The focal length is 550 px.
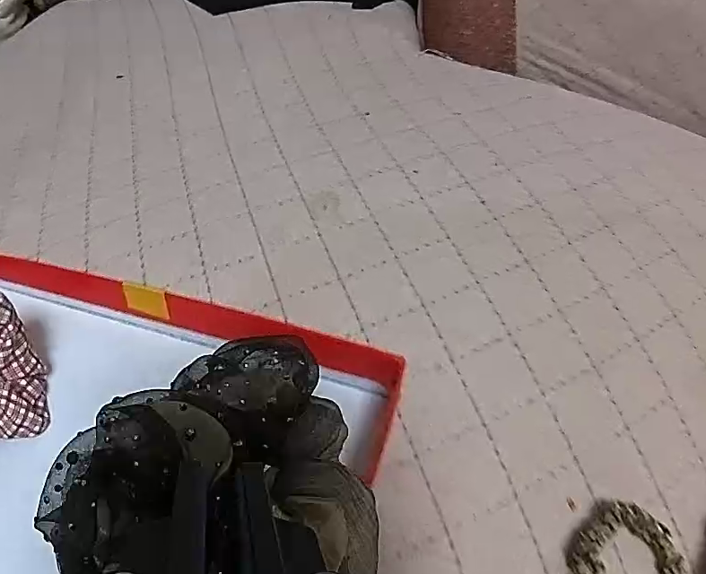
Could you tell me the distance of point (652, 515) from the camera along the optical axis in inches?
7.77

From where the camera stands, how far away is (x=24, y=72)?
1.631 ft

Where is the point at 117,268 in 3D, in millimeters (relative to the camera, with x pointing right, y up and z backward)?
(-132, 12, -290)

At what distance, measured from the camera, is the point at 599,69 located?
43.0 cm

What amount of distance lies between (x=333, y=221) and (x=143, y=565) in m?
0.255

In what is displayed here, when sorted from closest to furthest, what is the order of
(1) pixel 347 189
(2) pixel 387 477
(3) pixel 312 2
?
1. (2) pixel 387 477
2. (1) pixel 347 189
3. (3) pixel 312 2

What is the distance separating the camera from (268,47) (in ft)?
1.502

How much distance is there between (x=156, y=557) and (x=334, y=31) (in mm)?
494

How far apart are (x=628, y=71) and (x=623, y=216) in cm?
19.1

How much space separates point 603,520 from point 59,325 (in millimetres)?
274

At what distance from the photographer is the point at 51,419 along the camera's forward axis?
0.217 m

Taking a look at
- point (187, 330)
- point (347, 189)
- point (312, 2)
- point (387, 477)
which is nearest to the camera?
point (387, 477)

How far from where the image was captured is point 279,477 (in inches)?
5.04

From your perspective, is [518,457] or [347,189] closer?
[518,457]

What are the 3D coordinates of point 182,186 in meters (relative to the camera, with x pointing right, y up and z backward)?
(-0.107, 0.066, -0.338)

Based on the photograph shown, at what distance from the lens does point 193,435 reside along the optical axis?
117 millimetres

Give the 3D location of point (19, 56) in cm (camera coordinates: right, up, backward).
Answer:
(-37.7, 29.0, -52.9)

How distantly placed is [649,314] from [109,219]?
32.3 centimetres

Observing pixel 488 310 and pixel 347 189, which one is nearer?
pixel 488 310

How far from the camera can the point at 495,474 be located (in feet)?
0.700

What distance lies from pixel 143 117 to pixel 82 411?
0.269 metres

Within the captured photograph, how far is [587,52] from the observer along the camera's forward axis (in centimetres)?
42.6

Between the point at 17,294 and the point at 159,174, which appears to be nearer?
the point at 17,294
